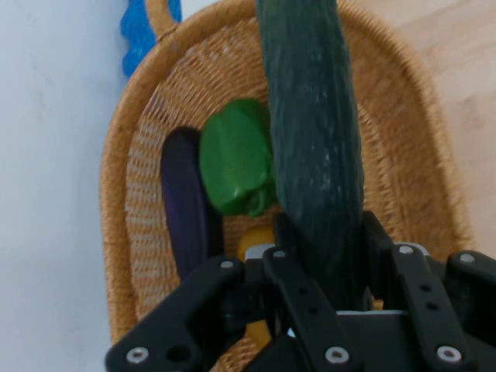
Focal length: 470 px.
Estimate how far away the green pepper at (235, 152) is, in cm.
33.9
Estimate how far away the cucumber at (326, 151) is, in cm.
17.6
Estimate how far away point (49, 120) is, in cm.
48.4
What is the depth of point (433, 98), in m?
0.264
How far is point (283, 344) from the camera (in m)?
0.108
